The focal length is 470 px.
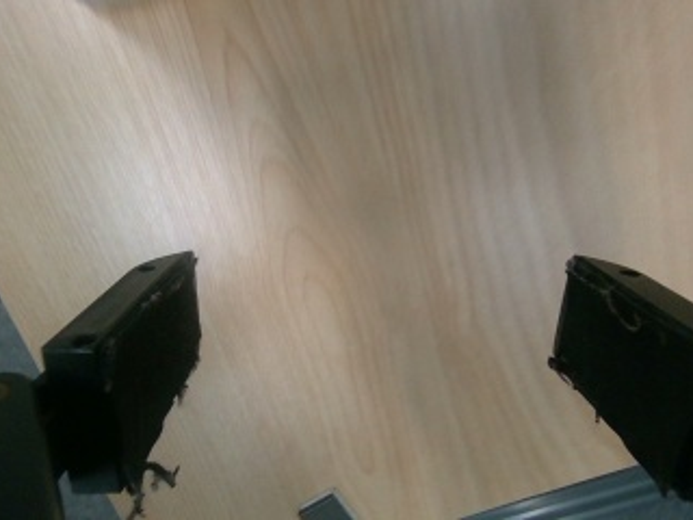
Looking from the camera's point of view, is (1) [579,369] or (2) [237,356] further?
(2) [237,356]

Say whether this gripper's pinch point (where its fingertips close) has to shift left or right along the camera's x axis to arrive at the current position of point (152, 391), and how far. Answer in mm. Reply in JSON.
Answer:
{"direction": "left", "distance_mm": 38}

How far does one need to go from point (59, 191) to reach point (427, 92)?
150 millimetres

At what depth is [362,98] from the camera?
0.183 meters

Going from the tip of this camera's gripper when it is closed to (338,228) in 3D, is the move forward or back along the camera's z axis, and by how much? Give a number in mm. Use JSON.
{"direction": "forward", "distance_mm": 83}

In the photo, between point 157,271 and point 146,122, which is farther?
point 146,122

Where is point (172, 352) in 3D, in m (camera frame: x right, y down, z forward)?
(-0.033, 0.017, 0.087)

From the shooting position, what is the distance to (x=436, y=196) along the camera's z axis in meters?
0.195

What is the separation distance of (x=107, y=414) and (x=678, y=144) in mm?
227

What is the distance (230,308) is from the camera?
200mm

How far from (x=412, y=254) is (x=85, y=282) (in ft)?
0.452

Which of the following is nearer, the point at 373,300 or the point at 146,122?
the point at 146,122

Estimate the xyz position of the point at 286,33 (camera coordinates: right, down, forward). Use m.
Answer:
(-0.022, -0.084, 0.174)

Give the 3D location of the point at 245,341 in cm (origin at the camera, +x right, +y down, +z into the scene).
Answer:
(-4.4, 3.6, 20.5)

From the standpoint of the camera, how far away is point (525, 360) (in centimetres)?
21.9

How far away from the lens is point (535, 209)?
20.0 centimetres

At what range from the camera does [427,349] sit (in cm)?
21.3

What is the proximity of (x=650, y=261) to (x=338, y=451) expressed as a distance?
0.543ft

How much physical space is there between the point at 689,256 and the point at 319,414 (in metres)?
0.180

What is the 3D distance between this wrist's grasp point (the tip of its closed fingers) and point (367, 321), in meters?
0.097

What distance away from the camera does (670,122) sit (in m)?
0.195

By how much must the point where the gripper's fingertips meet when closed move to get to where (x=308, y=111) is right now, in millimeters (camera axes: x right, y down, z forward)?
(-20, -66, 70)

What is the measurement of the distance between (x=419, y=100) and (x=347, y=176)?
0.040 meters

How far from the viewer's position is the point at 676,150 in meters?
0.198

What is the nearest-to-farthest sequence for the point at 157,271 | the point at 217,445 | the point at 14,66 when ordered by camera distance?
the point at 157,271 → the point at 14,66 → the point at 217,445

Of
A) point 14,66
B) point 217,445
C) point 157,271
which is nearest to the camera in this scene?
point 157,271

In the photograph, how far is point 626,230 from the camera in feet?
0.676
